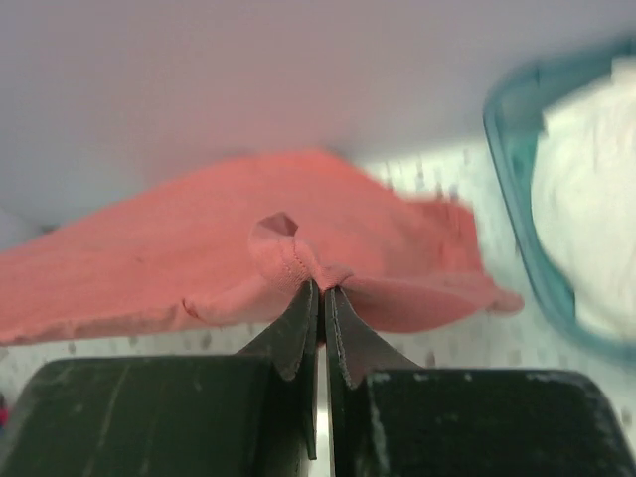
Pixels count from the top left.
Prompt: Need the farther of pixel (247, 194) and pixel (292, 338) from the camera.
[A] pixel (247, 194) [B] pixel (292, 338)
Response: [A]

Prompt: Need the farther of pixel (171, 213) and pixel (525, 359) from the camera.
[A] pixel (525, 359) [B] pixel (171, 213)
Response: [B]

Prompt: Need the farther of pixel (579, 197) and pixel (50, 107) from the camera.
[A] pixel (579, 197) [B] pixel (50, 107)
Response: [B]

